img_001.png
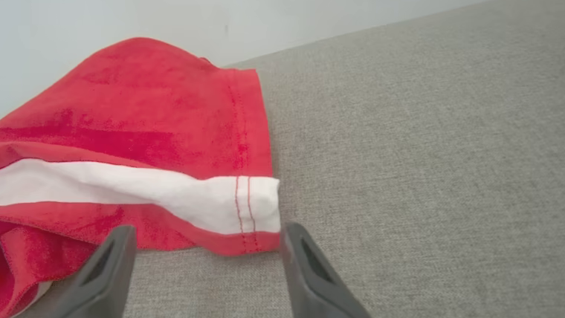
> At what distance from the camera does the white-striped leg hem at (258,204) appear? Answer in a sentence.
The camera is separated from the white-striped leg hem at (258,204) by 0.146m.
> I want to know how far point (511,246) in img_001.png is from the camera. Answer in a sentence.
The camera sees point (511,246) in img_001.png at a depth of 0.156m.
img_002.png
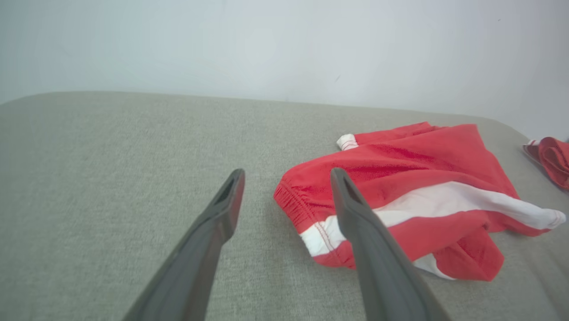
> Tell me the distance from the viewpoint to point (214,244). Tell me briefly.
In this image, the depth of point (214,244) is roughly 0.075m.
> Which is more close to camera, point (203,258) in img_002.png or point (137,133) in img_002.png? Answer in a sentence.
Measured from the camera, the closer of point (203,258) in img_002.png and point (137,133) in img_002.png is point (203,258) in img_002.png.
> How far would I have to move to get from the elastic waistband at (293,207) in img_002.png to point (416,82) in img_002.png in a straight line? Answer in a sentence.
Between the elastic waistband at (293,207) in img_002.png and point (416,82) in img_002.png, the distance is 0.610m.
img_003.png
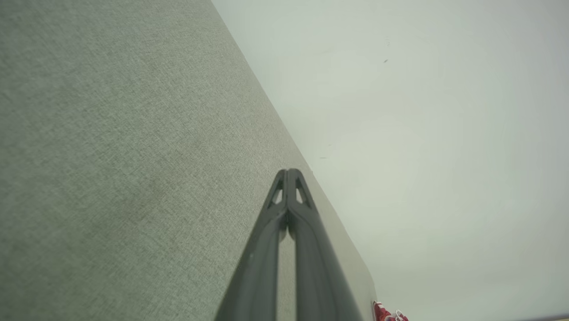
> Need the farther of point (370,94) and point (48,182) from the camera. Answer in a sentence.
Between point (370,94) and point (48,182), the object deeper in the scene is point (370,94).
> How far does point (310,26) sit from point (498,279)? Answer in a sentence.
The vector from point (498,279) to point (310,26) has a length of 1.154m.
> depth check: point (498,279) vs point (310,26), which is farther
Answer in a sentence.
Checking point (498,279) against point (310,26), the farther from the camera turns out to be point (498,279).
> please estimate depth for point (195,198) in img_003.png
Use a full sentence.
The camera's distance to point (195,198) in img_003.png comes out to 0.201m.
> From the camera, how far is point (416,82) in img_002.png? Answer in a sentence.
The estimated depth of point (416,82) in img_002.png from the camera is 0.581m.
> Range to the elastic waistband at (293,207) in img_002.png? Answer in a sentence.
Relative to the camera, the elastic waistband at (293,207) in img_002.png sits at a depth of 0.167m.
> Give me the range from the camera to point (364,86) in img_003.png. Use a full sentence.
The camera's distance to point (364,86) in img_003.png comes out to 0.547m.
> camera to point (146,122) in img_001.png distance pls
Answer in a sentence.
The camera sees point (146,122) in img_001.png at a depth of 0.200m.
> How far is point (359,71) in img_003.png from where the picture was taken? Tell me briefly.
Point (359,71) in img_003.png is at a depth of 0.532m.
